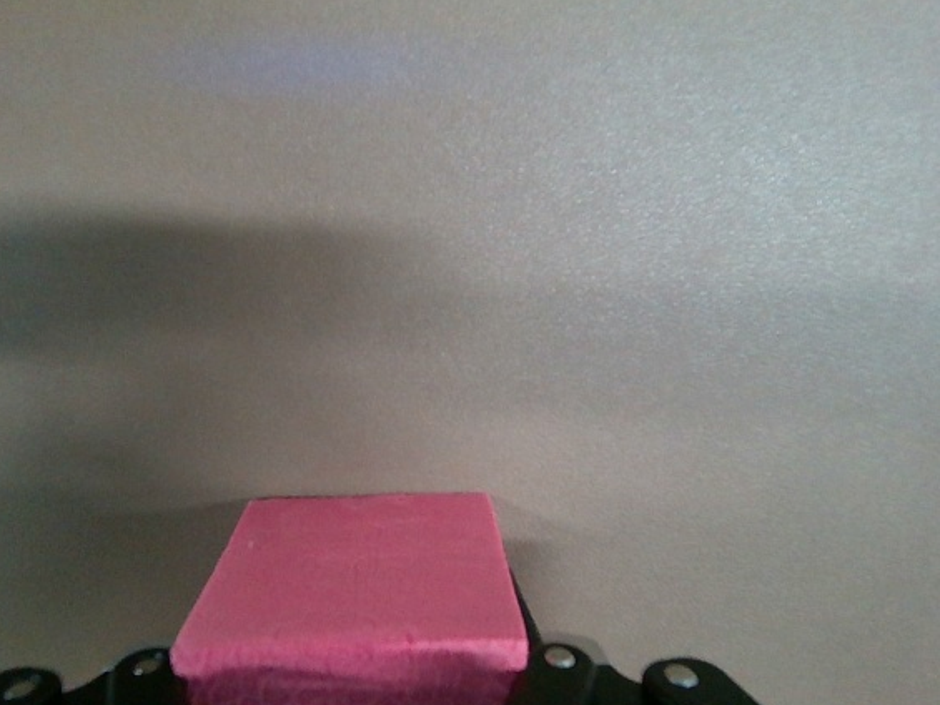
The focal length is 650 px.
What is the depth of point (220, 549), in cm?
16.2
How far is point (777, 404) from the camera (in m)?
0.154
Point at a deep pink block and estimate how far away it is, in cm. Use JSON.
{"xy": [353, 626], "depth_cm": 10.7}
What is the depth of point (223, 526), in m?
0.160
